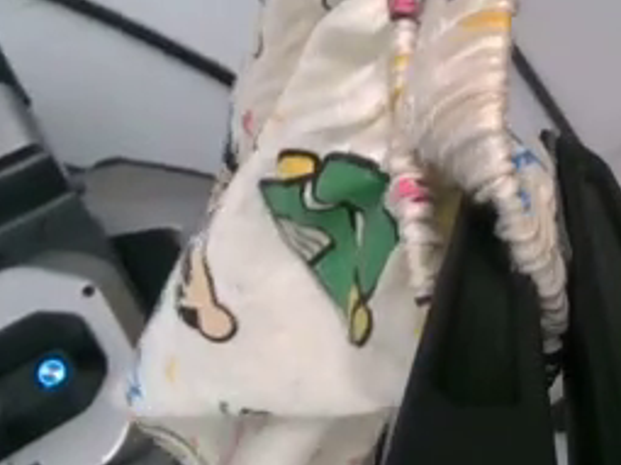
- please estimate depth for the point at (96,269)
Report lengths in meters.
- 0.541 m
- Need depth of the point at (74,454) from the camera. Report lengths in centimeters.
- 50.4 cm
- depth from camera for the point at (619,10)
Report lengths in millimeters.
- 1301 mm
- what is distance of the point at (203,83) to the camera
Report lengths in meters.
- 1.132 m
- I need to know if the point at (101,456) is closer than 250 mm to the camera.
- No
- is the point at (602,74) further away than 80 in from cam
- No
